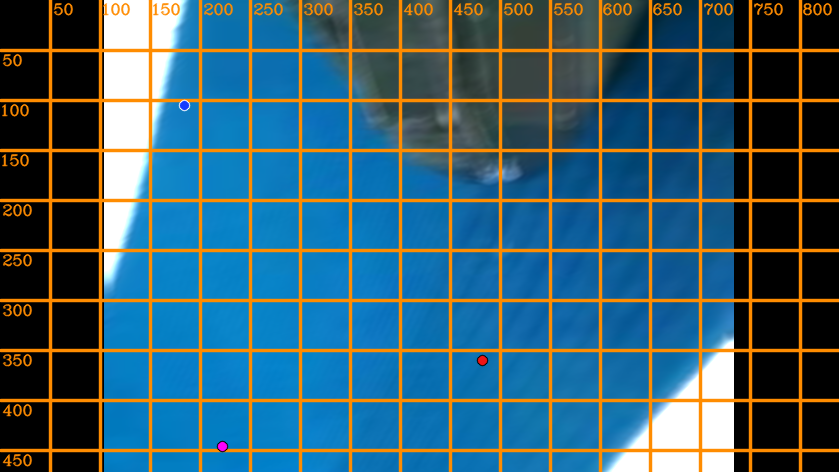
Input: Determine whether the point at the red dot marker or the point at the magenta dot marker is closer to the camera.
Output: The point at the red dot marker.
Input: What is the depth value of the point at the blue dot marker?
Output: Roughly 114 millimetres.
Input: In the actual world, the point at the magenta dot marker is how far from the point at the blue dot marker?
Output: Roughly 48 millimetres.
